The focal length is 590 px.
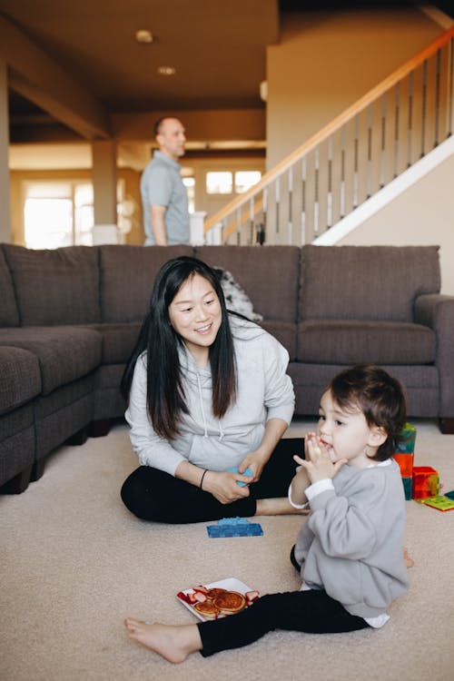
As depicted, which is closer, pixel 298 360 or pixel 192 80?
pixel 298 360

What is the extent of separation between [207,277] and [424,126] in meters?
4.96

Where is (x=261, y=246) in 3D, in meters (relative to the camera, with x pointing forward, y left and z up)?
(3.54, -0.20, 0.56)

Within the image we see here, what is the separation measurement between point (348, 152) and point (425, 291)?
312 cm

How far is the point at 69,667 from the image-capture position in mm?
1070

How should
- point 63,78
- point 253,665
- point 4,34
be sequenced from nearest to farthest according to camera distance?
point 253,665, point 4,34, point 63,78

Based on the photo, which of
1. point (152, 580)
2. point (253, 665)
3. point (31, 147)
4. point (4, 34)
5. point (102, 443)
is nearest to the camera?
point (253, 665)

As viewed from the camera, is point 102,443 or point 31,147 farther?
point 31,147

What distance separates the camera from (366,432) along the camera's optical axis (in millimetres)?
1125

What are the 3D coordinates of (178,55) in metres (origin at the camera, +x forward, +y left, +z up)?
(6.31, 0.52, 3.03)

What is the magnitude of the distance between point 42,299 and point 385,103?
4.36 meters

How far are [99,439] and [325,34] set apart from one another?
5070 mm

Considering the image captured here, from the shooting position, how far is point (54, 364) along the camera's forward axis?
2123mm

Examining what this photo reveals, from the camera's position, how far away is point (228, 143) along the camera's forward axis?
9.20 metres

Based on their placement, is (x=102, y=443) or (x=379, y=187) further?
(x=379, y=187)

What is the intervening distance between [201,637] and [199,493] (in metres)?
0.61

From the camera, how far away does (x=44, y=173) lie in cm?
1181

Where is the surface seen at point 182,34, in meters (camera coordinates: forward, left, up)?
(5.74, 0.43, 2.96)

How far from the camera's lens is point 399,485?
1.15m

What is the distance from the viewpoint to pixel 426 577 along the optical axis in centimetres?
141

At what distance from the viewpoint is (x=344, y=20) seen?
5.99m

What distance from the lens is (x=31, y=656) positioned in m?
1.10

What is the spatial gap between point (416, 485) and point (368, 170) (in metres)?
4.10
